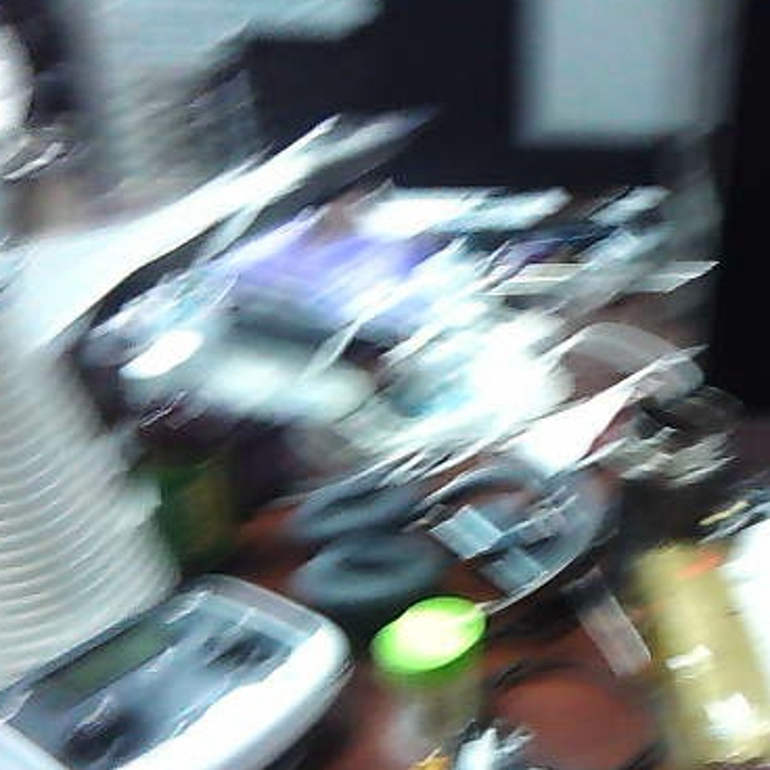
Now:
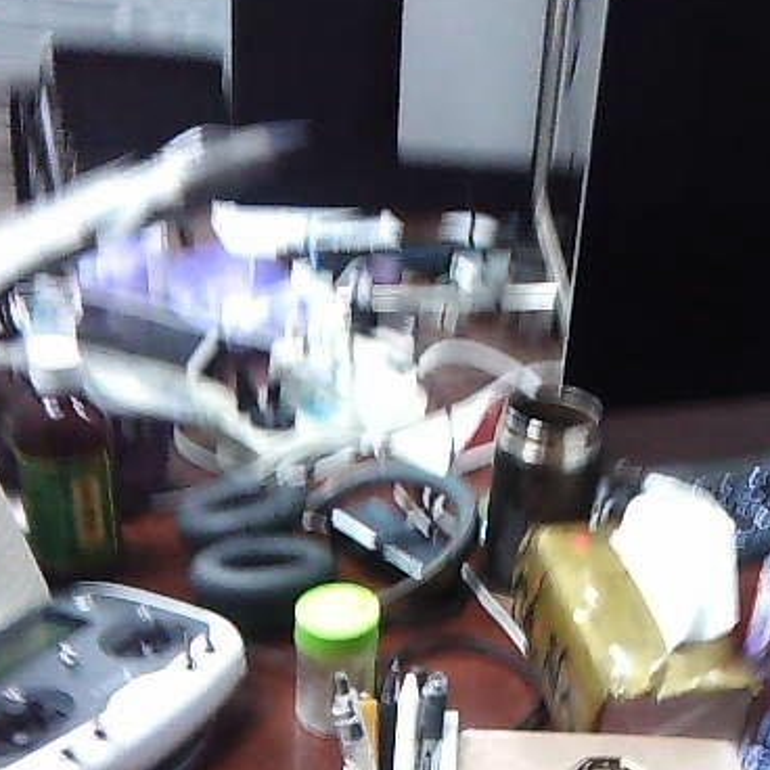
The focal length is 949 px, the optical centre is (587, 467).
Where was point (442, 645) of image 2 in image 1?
[554, 664]
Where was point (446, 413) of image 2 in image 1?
[583, 405]
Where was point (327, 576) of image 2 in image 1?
[431, 589]
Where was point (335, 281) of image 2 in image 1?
[484, 264]
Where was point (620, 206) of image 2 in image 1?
[762, 184]
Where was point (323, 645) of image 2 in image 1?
[407, 676]
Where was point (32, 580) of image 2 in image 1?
[146, 582]
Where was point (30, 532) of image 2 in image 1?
[150, 531]
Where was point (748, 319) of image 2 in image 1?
out of view
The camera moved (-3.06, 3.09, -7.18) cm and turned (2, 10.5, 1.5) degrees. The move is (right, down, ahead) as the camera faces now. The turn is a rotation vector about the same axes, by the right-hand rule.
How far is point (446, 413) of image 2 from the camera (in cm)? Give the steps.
Same point in image 1: (583, 405)
Lens distortion: small
Corrected for the turn = (583, 405) rotated by (-2, -10.5, -1.5) degrees = (406, 440)
Parallax in x = 406 - 446 = -40 px
Pixels from centre = 406 - 587 = -181 px
Depth = (focal length * move right - pixels from centre * move ahead) / parallax = (949 * (-3.06) - (-181) * (-7.18)) / (-40) = (-2903.94 - 1299.58) / (-40) = -4203.52 / (-40) = 105.1 cm
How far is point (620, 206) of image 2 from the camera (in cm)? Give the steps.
Same point in image 1: (762, 184)
Lens distortion: small
Corrected for the turn = (762, 184) rotated by (-2, -10.5, -1.5) degrees = (579, 222)
Parallax in x = 579 - 620 = -41 px
Pixels from centre = 579 - 587 = -8 px
Depth = (focal length * move right - pixels from centre * move ahead) / parallax = (949 * (-3.06) - (-8) * (-7.18)) / (-41) = (-2903.94 - 57.44) / (-41) = -2961.38 / (-41) = 72.2 cm
